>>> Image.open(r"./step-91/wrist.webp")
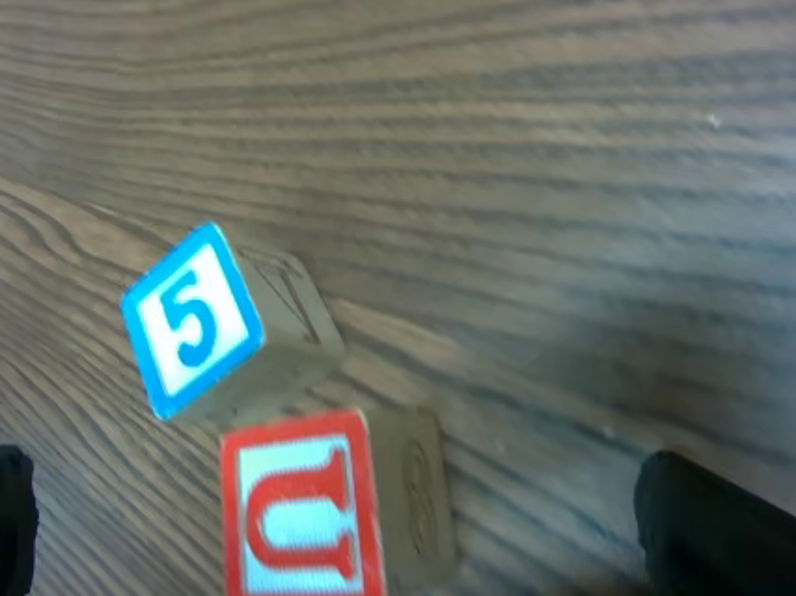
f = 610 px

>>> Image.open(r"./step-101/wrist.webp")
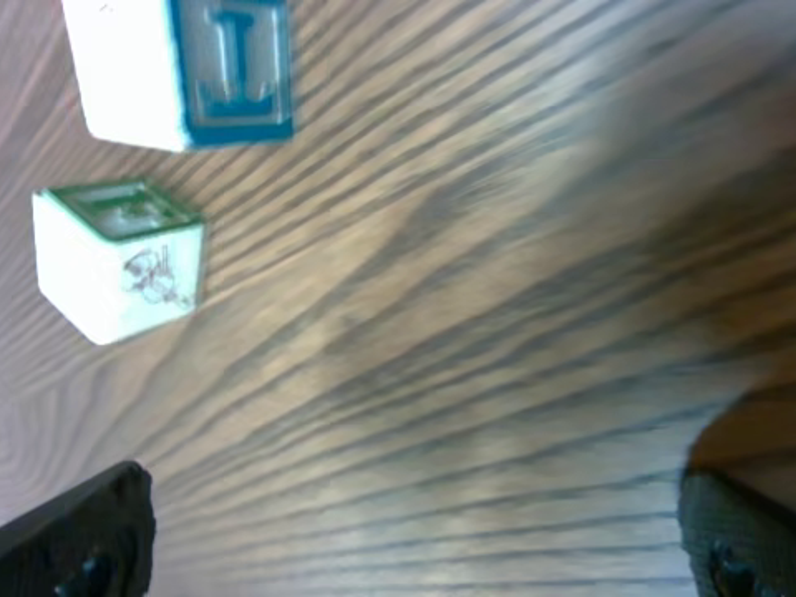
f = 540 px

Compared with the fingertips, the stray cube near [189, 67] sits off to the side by 4.3 centimetres left.
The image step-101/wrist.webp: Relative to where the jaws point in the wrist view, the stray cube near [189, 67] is 6.9 centimetres up.
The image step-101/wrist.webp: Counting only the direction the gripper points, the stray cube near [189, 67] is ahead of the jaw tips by 3.2 centimetres.
